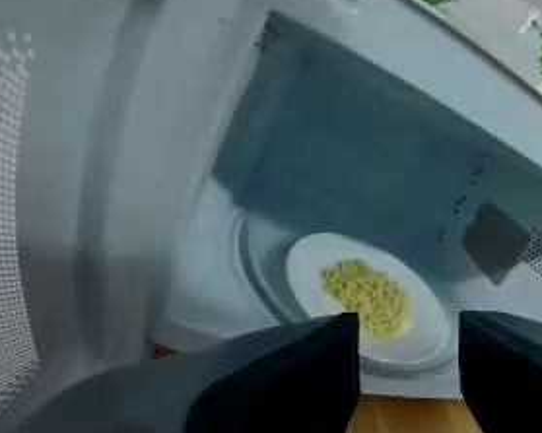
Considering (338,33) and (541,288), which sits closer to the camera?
(338,33)

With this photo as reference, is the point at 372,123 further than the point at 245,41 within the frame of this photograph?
Yes

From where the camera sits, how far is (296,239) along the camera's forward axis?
0.298 m

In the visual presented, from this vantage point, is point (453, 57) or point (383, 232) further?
point (383, 232)

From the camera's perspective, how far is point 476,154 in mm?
330

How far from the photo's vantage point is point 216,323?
7.66 inches

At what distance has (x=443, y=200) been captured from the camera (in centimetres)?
37.0

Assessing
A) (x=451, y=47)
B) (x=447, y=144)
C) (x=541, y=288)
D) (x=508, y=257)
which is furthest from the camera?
(x=447, y=144)

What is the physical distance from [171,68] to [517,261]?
0.313 metres

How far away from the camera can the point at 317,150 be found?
37.5cm

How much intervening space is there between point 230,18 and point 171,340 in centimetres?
17.9

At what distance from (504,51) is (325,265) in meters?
5.862

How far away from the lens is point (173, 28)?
8.1cm

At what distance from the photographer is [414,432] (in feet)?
0.622

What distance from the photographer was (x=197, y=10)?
0.270ft

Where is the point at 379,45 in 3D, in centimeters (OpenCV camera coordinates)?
(3.9, -7.0, 10.2)

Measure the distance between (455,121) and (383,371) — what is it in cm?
17.4

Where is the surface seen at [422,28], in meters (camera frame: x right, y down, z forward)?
(0.056, -0.078, 0.094)

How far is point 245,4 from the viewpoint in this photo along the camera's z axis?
0.320ft

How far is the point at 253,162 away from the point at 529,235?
0.327 m

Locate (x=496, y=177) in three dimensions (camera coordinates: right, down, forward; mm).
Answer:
(269, -43, 283)

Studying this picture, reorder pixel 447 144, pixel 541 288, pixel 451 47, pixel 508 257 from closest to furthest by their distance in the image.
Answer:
1. pixel 451 47
2. pixel 541 288
3. pixel 508 257
4. pixel 447 144
